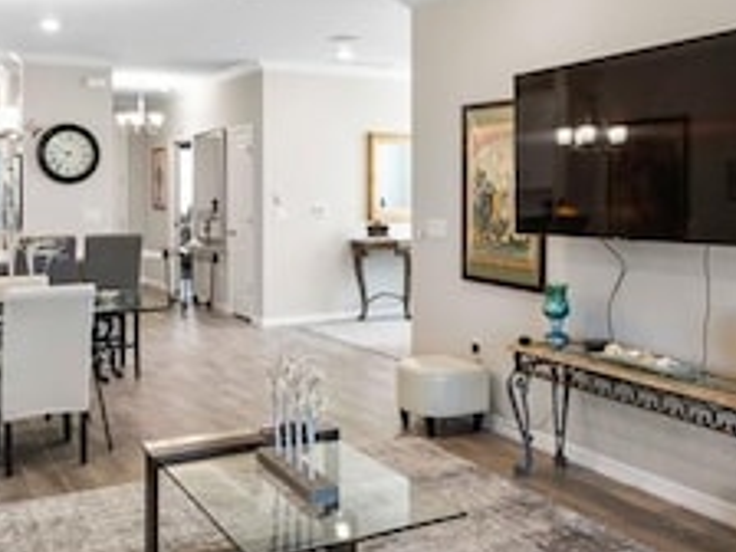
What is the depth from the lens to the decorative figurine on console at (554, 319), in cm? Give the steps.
Edge pixels: (556, 282), (556, 347)
Actual size across the view ≈ 31.3 cm
Size in the image = 347 - 282 = 65 px
Focal length ≈ 930 px
Depth = focal length * actual size / size in the image = 930 * 31.3 / 65 = 447.8 cm
